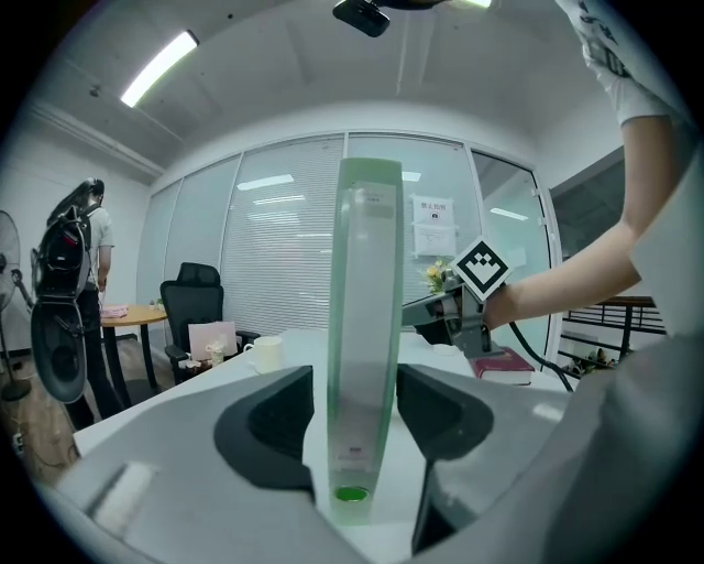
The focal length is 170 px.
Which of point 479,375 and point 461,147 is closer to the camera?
point 479,375

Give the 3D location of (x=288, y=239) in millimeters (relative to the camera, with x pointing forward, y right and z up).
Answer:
(1184, -489, 337)

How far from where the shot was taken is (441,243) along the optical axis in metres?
1.090

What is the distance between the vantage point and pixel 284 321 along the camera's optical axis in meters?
1.167

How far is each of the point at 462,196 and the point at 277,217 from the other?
1.475 metres

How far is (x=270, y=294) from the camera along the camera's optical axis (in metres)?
1.183

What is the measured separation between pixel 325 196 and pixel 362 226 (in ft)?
4.206

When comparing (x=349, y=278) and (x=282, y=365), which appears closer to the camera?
(x=349, y=278)

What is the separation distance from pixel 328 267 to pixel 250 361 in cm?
80.0

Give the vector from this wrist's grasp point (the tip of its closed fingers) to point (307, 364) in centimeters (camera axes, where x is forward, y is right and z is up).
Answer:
(38.8, -15.7, -20.5)

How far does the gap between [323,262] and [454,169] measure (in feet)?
4.365

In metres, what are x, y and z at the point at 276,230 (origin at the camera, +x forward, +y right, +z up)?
(1.195, -0.599, 0.417)

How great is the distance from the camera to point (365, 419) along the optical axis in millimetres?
79

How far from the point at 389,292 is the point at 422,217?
4.041 feet

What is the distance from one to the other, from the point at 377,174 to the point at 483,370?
1.657 feet

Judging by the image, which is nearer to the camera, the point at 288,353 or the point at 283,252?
the point at 288,353

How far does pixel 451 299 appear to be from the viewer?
0.665ft

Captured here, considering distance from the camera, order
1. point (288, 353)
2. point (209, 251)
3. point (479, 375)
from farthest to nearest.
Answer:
point (209, 251) > point (288, 353) > point (479, 375)

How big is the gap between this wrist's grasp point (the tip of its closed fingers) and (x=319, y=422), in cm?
25.6

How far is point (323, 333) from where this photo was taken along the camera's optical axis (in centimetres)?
89.4

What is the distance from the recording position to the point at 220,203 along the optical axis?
126.3cm

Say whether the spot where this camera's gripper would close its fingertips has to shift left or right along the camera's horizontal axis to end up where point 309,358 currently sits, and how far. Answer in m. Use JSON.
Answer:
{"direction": "left", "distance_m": 0.162}

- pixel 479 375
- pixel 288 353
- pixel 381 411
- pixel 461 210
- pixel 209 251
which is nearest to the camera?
pixel 381 411

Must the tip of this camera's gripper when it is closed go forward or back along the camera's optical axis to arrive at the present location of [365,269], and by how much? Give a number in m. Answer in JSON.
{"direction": "back", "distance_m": 0.029}

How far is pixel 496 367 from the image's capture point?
329 mm

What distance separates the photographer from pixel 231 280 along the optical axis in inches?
48.04

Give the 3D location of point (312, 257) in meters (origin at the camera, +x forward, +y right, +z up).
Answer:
(1.163, -0.291, 0.194)
